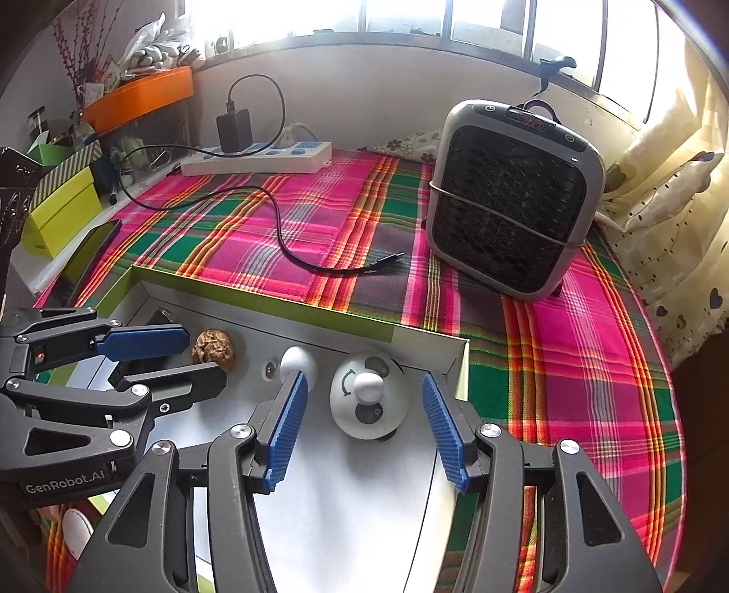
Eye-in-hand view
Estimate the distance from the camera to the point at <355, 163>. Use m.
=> 0.371
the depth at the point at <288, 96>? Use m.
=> 0.396
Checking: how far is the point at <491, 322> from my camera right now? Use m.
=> 0.183
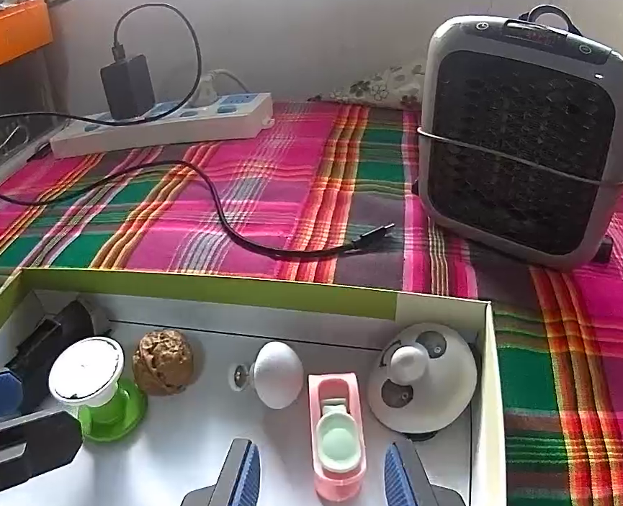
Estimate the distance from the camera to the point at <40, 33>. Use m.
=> 0.489
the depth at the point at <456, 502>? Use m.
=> 0.082
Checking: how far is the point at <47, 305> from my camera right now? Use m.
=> 0.225
